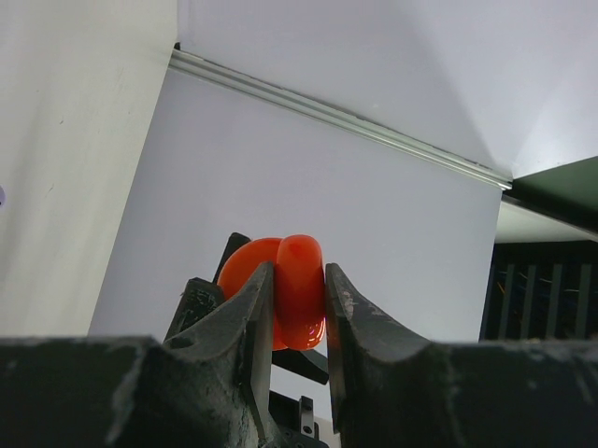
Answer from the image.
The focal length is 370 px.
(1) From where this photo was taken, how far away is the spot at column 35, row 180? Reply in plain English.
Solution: 268 millimetres or so.
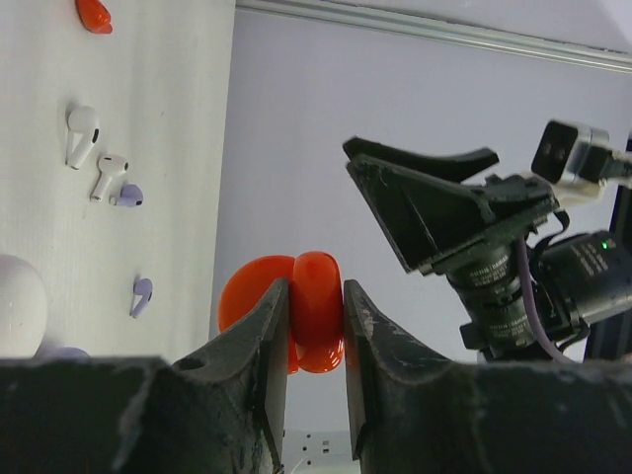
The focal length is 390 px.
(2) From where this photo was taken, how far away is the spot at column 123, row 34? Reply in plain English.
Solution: 249 millimetres or so.
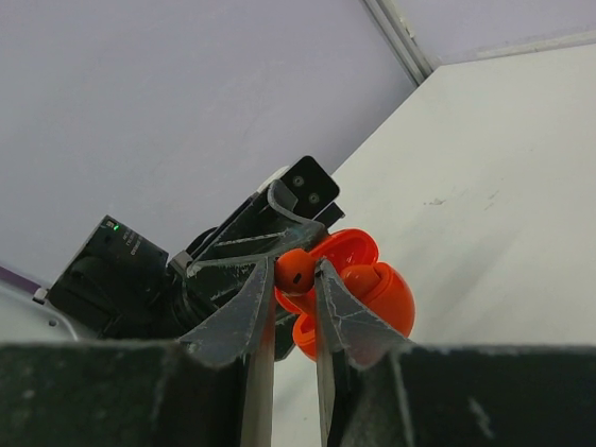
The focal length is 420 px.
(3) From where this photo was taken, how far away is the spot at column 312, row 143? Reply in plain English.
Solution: 733 millimetres or so.
